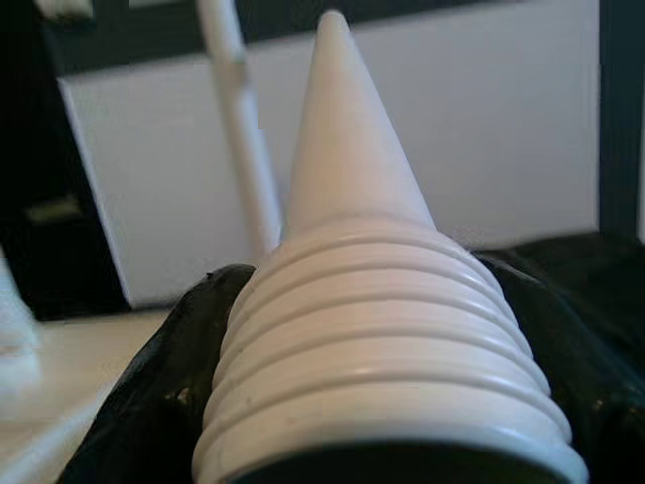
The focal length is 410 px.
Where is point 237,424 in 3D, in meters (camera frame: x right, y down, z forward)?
(-0.012, 0.026, 0.055)

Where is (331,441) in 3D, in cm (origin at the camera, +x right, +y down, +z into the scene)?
(0.1, 2.6, 5.1)

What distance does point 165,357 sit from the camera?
6.4 centimetres

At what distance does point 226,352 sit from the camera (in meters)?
0.062

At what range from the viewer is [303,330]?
0.195 feet

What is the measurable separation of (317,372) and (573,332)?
0.042 m

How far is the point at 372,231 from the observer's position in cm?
6.2

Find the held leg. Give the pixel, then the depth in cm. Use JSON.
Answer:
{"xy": [353, 293], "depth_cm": 6.0}

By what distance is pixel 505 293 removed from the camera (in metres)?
0.071

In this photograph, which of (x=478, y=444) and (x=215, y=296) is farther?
(x=215, y=296)

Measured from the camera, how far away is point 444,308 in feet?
0.201

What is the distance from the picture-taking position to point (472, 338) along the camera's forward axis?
60 mm

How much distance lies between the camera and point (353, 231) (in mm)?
62

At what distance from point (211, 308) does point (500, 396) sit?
0.156ft

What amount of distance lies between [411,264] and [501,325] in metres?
0.017
